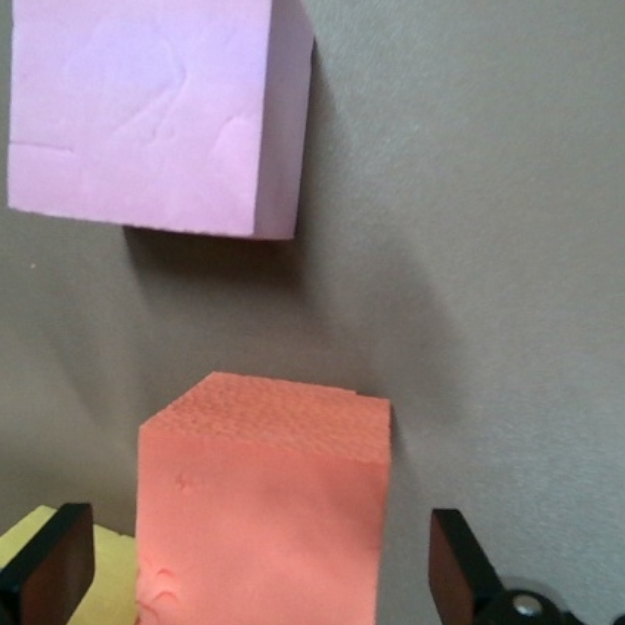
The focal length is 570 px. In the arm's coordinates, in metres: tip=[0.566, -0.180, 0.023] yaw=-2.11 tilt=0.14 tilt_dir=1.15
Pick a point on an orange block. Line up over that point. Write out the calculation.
Orange block: pixel (262, 537)
Spot straight below the gripper: (262, 537)
Offset right in the picture ~ 0.006 m
Offset up in the picture ~ 0.015 m
Picture right, in the arm's axes = (cos(yaw), sin(yaw)) = (cos(-2.11), sin(-2.11)) = (-0.513, -0.858)
Picture up, in the arm's axes = (-sin(yaw), cos(yaw)) = (0.858, -0.513)
Move = offset right * picture right + offset up * picture up = 0.006 * (-0.513, -0.858) + 0.015 * (0.858, -0.513) = (0.010, -0.013) m
New position = tip + move = (0.566, -0.180) + (0.010, -0.013) = (0.576, -0.193) m
Length of the move = sqrt(0.010**2 + (-0.013)**2) = 0.016 m
Lined up before the move (within 0.02 m)? 0.016 < 0.02, so yes
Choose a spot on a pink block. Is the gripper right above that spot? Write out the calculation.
Pink block: pixel (152, 92)
Spot straight below the gripper: (262, 537)
Offset right in the picture ~ -0.016 m
Offset up in the picture ~ 0.116 m
Picture right, in the arm's axes = (cos(yaw), sin(yaw)) = (cos(-2.11), sin(-2.11)) = (-0.513, -0.858)
Picture up, in the arm's axes = (-sin(yaw), cos(yaw)) = (0.858, -0.513)
Move = offset right * picture right + offset up * picture up = -0.016 * (-0.513, -0.858) + 0.116 * (0.858, -0.513) = (0.108, -0.046) m
New position = tip + move = (0.566, -0.180) + (0.108, -0.046) = (0.674, -0.226) m
Length of the move = sqrt(0.108**2 + (-0.046)**2) = 0.117 m
Lined up (within 0.02 m)? 0.117 >= 0.02, so no
